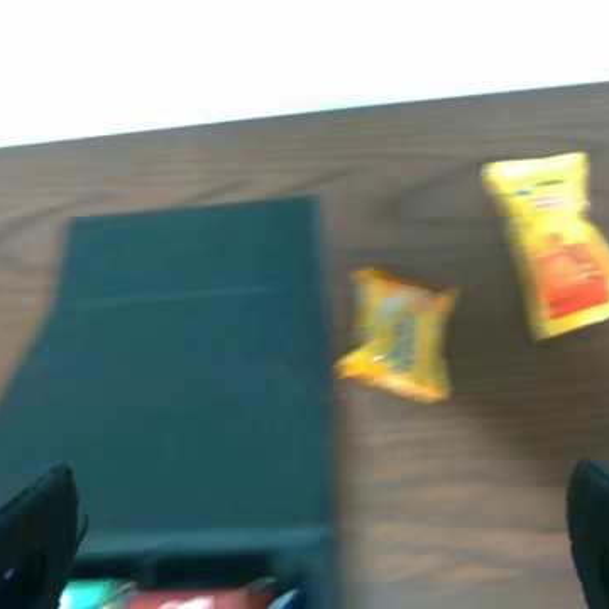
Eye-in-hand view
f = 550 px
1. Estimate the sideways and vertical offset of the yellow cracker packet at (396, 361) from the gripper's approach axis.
right by 0.049 meters / down by 0.102 meters
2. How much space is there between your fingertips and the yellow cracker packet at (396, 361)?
0.248 meters
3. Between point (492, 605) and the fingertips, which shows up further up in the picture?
the fingertips
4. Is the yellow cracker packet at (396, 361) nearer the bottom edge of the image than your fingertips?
no
